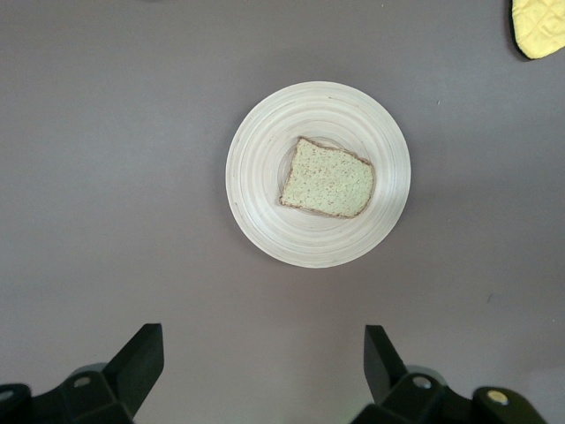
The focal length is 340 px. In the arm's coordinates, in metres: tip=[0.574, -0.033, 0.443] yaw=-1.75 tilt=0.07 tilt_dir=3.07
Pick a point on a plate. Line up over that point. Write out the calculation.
Plate: pixel (257, 177)
Spot straight below the gripper: (277, 212)
Error right in the picture ≈ -0.032 m
Error up in the picture ≈ 0.061 m
Picture right, in the arm's axes = (cos(yaw), sin(yaw)) = (cos(-1.75), sin(-1.75)) = (-0.178, -0.984)
Picture up, in the arm's axes = (-sin(yaw), cos(yaw)) = (0.984, -0.178)
Move = error right · picture right + error up · picture up = -0.032 · (-0.178, -0.984) + 0.061 · (0.984, -0.178) = (0.066, 0.021) m
Goal = tip + move = (0.574, -0.033) + (0.066, 0.021) = (0.640, -0.012) m
Length of the move = √(0.066² + 0.021²) = 0.069 m
Lined up before the move (within 0.02 m)? 0.069 ≥ 0.02, so no
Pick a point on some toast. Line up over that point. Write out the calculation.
Toast: pixel (327, 179)
Spot straight below the gripper: (277, 212)
Error right in the picture ≈ 0.084 m
Error up in the picture ≈ 0.055 m
Picture right, in the arm's axes = (cos(yaw), sin(yaw)) = (cos(-1.75), sin(-1.75)) = (-0.178, -0.984)
Picture up, in the arm's axes = (-sin(yaw), cos(yaw)) = (0.984, -0.178)
Move = error right · picture right + error up · picture up = 0.084 · (-0.178, -0.984) + 0.055 · (0.984, -0.178) = (0.039, -0.092) m
Goal = tip + move = (0.574, -0.033) + (0.039, -0.092) = (0.613, -0.125) m
Length of the move = √(0.039² + (-0.092)²) = 0.100 m
Lined up before the move (within 0.02 m)? 0.100 ≥ 0.02, so no
